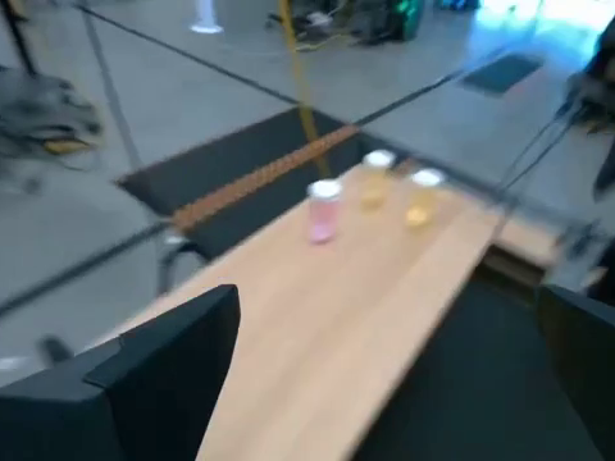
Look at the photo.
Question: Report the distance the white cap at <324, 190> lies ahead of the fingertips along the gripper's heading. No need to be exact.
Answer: About 28 cm, forward only.

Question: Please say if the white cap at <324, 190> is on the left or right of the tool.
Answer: Left, no doubt.

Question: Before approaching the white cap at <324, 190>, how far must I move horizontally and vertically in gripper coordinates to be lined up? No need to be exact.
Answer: It's 3 cm left and 4 cm down in the gripper's frame.

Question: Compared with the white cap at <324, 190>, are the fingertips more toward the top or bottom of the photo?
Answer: The fingertips are nearer the bottom of the photo than the white cap at <324, 190>.

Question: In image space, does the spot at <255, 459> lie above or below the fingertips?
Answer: In the camera image, the spot at <255, 459> is below the fingertips.

